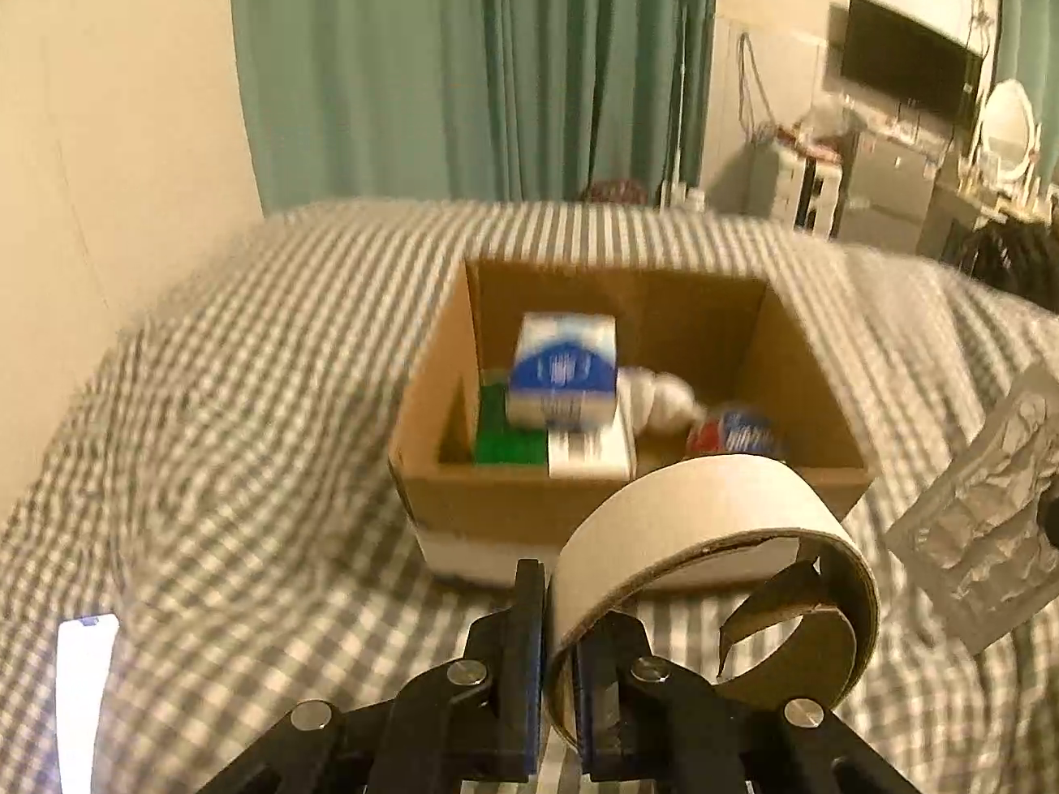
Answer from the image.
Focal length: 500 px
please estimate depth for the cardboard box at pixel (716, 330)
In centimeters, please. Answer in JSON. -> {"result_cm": 33.2}
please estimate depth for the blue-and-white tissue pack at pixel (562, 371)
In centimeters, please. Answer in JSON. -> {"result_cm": 23.3}
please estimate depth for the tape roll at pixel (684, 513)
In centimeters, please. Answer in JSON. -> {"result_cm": 9.0}
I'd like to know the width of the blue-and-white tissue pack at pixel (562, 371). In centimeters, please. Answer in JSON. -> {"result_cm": 5.0}
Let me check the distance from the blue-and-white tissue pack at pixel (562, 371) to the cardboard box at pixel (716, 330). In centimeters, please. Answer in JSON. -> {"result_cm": 15.5}
